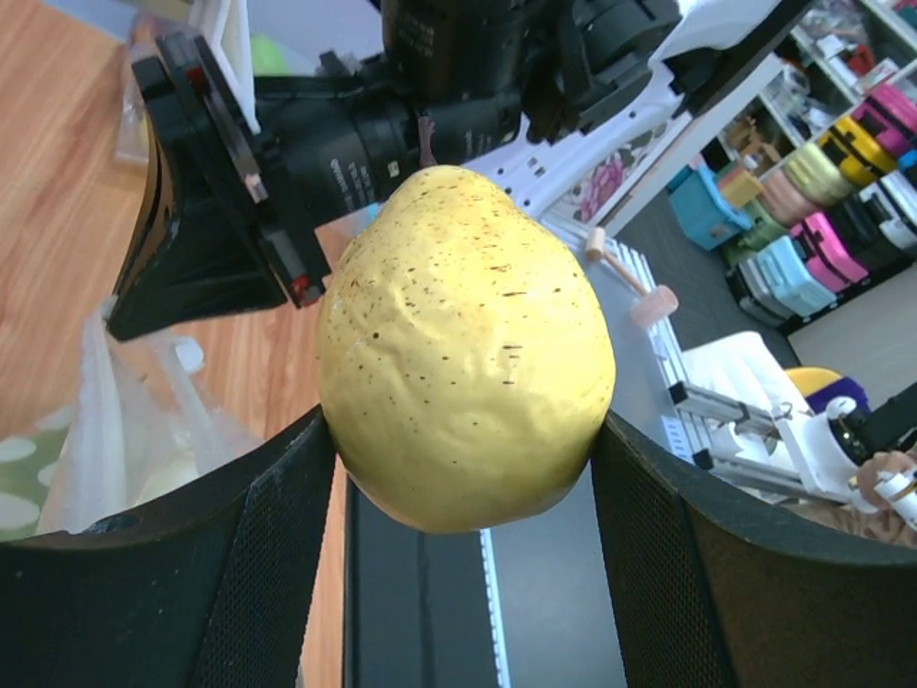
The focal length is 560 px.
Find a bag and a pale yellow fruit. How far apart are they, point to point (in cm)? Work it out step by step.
Bag: at (158, 455), depth ≈ 37.2 cm
Pale yellow fruit: at (466, 359), depth ≈ 10.8 cm
Gap across the image ≈ 21.9 cm
Depth gap = 37.2 − 10.8 = 26.4 cm
Distance = √(gap across the image² + depth gap²) = √(21.9² + 26.4²) = 34.3 cm
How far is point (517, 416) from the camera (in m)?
0.110
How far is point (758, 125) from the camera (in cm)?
382.3
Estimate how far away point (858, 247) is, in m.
3.208
